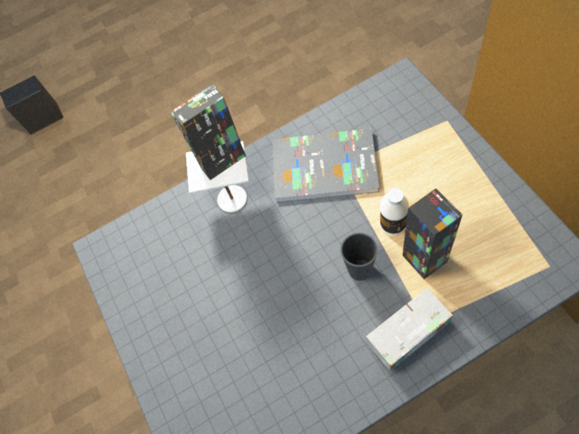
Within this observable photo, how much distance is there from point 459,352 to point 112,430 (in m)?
1.378

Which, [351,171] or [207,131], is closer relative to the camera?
[207,131]

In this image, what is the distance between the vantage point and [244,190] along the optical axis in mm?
1277

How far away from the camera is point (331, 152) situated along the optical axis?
4.181ft

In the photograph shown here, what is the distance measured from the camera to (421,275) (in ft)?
3.716

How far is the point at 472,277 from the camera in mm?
1124

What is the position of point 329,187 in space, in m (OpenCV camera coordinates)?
(0.089, -0.065, 1.235)

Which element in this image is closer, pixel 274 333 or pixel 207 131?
pixel 207 131

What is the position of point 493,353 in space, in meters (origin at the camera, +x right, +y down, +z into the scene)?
(0.690, 0.462, 1.892)

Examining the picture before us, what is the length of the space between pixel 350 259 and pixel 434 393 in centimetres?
93.8

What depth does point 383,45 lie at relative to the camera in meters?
2.542

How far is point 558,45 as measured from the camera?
1285 mm

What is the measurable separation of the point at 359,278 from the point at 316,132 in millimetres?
386

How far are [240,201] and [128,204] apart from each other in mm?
1224

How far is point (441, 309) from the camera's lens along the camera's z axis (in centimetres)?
105.3

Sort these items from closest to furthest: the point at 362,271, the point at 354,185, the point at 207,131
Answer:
the point at 207,131, the point at 362,271, the point at 354,185

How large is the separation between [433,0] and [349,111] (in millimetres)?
1581

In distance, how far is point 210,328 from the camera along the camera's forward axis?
1.151 metres

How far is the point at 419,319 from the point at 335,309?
0.172 meters

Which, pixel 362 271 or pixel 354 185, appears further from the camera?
pixel 354 185

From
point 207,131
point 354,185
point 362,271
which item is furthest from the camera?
point 354,185

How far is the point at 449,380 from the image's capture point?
1872 millimetres

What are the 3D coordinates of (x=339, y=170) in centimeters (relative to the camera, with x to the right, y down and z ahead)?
(11.3, -10.4, 125.1)
